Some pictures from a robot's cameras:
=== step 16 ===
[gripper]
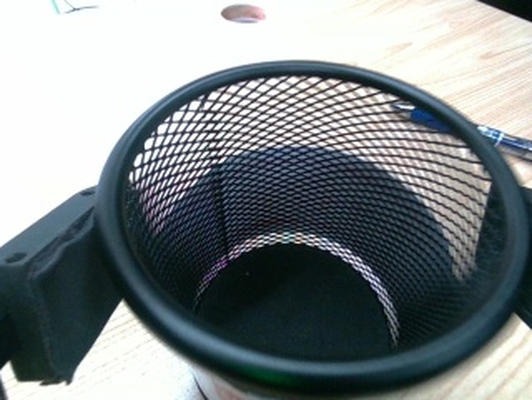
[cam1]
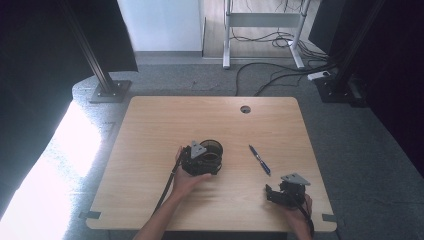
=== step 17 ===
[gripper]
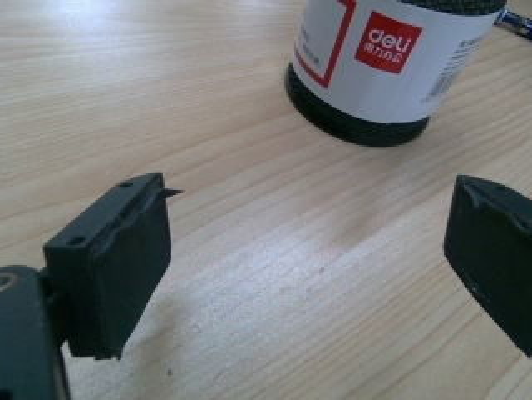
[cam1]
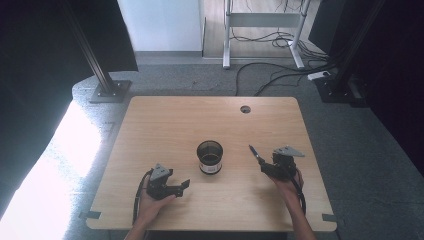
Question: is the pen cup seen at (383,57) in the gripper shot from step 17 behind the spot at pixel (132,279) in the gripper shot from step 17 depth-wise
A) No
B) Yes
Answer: B

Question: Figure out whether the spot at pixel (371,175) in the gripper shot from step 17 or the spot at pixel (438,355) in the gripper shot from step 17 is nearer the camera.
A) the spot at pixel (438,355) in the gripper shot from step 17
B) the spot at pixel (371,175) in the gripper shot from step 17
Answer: A

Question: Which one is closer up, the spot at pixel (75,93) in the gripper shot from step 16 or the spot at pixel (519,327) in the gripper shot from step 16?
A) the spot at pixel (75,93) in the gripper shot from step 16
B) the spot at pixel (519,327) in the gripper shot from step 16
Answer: B

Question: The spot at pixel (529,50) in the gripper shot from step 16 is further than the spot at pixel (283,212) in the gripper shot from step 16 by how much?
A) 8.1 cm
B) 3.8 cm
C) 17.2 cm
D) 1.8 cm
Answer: C

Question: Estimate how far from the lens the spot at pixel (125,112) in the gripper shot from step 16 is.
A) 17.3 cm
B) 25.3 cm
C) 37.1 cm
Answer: B

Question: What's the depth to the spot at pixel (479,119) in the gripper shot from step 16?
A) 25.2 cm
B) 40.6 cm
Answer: A

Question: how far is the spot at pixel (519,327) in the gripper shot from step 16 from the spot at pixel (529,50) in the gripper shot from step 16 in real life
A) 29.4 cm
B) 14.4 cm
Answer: A

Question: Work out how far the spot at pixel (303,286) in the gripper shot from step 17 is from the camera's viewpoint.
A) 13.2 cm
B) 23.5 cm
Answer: A

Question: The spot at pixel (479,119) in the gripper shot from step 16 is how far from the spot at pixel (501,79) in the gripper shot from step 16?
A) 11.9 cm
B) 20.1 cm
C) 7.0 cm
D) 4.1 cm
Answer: C

